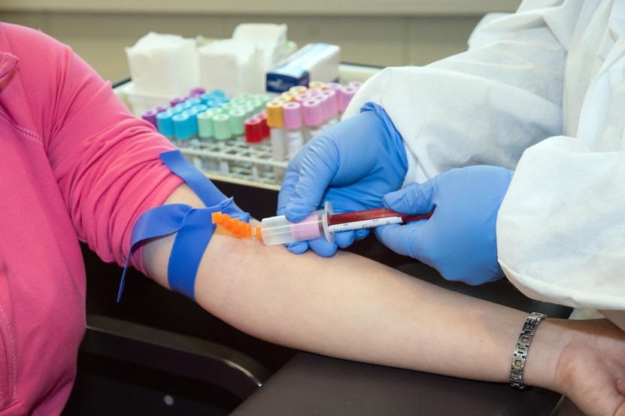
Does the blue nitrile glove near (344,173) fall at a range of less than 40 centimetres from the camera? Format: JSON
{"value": false}
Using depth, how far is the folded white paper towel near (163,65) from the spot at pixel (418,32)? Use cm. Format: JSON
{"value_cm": 45.5}
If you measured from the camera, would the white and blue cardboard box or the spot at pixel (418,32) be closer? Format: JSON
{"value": "white and blue cardboard box"}
